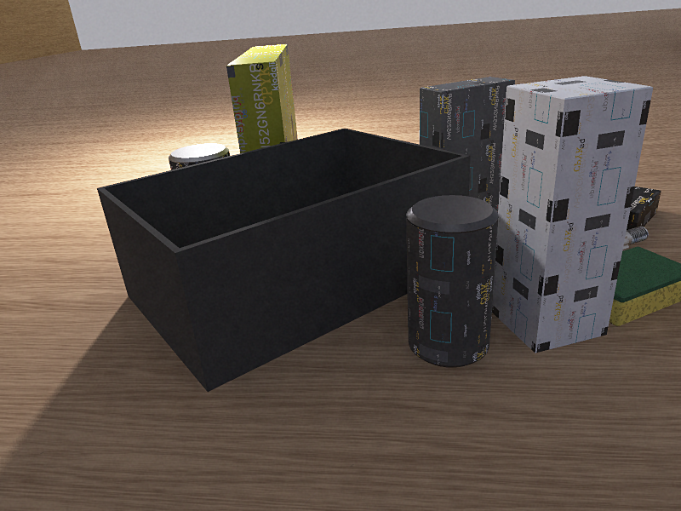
From where the camera is, is the box at (565, 205) the more distant one compared to the point at (141, 96)? Write 1 for yes and 0 for no.
Answer:
0
Pick the nearer of the can at (450, 278) and the point at (277, 77). Tell me briefly.
Answer:
The nearer one is the can at (450, 278).
Determine whether the point at (597, 295) or the point at (237, 146) is closer to the camera. Tell me briefly.
Answer:
The point at (597, 295) is the nearer one.
